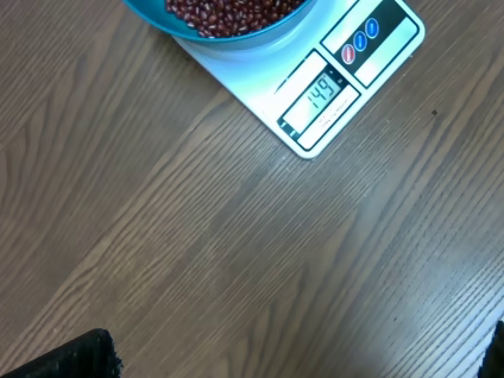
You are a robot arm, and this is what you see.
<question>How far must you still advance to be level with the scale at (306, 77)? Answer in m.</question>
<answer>About 0.274 metres, forward only.</answer>
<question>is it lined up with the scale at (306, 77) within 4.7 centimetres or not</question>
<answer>Yes.</answer>
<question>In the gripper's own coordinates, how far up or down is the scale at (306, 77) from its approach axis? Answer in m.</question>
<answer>Shift 0.033 metres up.</answer>
